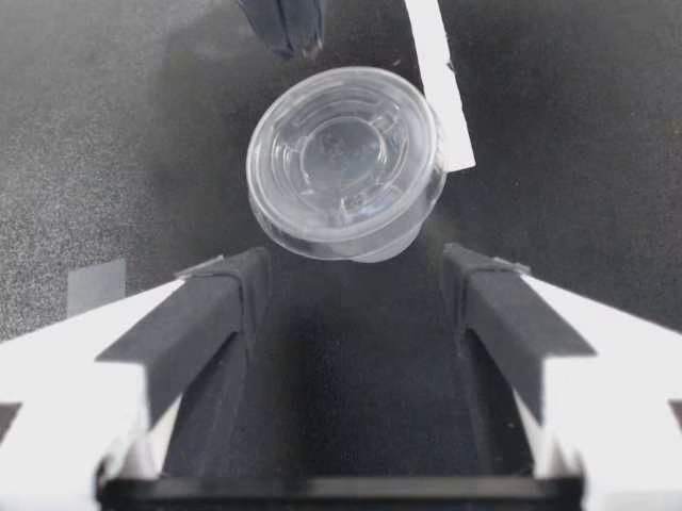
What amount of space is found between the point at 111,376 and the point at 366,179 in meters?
0.09

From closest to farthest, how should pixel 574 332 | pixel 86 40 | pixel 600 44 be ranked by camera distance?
pixel 574 332 → pixel 600 44 → pixel 86 40

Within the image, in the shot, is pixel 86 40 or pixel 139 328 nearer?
pixel 139 328

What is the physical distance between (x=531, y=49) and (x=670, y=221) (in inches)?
2.32

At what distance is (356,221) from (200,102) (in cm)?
8.6

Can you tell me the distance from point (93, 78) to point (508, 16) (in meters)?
0.13

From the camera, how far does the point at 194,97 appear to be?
20.3 centimetres

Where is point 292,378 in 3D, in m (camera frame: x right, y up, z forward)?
(-0.011, -0.027, 0.162)

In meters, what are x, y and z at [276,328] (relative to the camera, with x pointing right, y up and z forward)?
(-0.015, -0.016, 0.168)

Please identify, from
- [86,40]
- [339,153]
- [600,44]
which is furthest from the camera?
[86,40]

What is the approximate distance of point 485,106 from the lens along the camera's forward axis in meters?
0.17

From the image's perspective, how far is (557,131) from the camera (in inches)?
6.60

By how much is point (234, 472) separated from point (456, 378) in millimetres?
55

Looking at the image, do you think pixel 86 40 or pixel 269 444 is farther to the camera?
pixel 86 40

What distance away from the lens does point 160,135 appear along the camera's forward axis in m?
0.20

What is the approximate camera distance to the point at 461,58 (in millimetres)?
183

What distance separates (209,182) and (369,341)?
2.62 inches

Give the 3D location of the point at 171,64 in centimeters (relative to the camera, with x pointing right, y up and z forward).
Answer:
(-5.2, 6.2, 21.0)

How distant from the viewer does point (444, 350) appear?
15.5 centimetres

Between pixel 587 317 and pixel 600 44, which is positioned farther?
pixel 600 44

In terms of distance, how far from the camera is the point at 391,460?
0.488 feet

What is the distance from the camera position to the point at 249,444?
0.16 m

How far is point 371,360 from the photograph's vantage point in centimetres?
15.9
